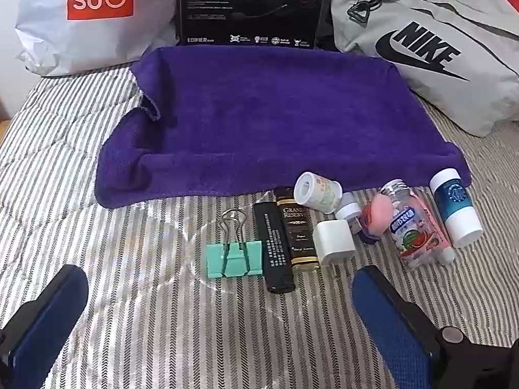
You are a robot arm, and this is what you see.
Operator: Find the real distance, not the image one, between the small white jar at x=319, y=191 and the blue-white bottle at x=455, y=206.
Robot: 14.5 centimeters
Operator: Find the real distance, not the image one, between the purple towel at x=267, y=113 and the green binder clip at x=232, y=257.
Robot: 18.4 centimeters
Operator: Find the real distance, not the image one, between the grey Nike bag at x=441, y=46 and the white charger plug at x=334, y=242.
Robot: 32.3 centimeters
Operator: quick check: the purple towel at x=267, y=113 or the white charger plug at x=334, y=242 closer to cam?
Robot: the white charger plug
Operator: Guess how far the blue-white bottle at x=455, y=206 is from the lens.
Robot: 23.9 centimeters
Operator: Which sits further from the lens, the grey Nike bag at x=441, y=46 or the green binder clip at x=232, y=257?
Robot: the grey Nike bag
